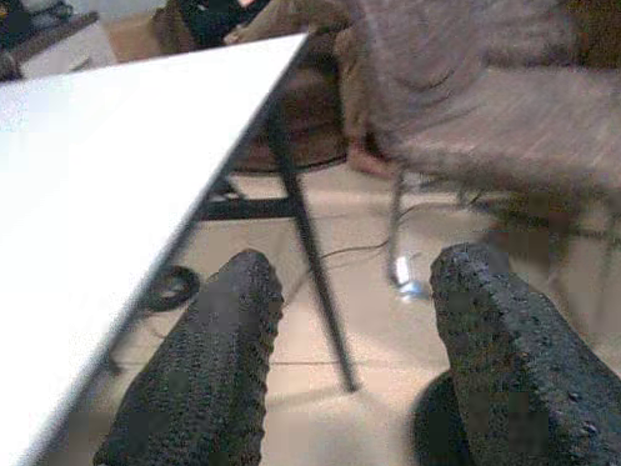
Who's closer to the camera, the spot at (369, 384) or the spot at (542, 38)?
Looks like the spot at (369, 384).
Estimate depth: the spot at (34, 215). I need it in cm. Roughly is fine.
About 43 cm from the camera.
How far would I have to move to get from the spot at (542, 38) to the spot at (369, 384) in a straight line (cm)? Roughly is fine.
91 cm
Which is the more distant of the spot at (30, 325) and the spot at (44, 431)?
That's the spot at (30, 325).
